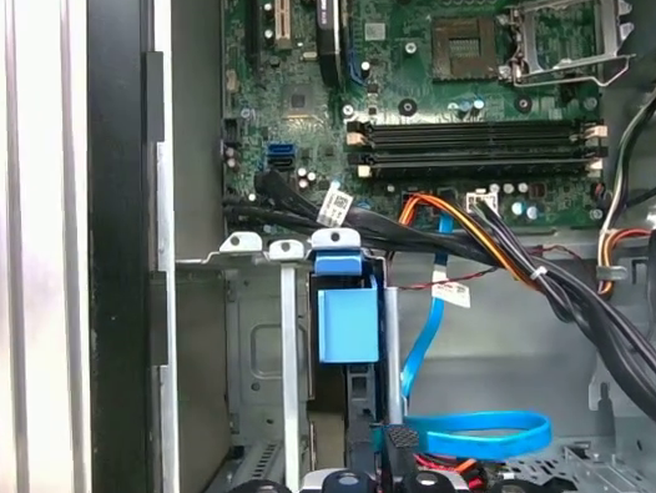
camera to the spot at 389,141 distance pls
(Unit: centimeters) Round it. 31 cm
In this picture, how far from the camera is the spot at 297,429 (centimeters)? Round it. 18 cm
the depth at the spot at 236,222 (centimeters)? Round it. 31 cm
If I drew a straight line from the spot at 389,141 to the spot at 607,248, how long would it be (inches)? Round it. 6 in
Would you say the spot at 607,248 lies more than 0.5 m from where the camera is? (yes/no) No
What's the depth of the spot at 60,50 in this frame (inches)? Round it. 14 in
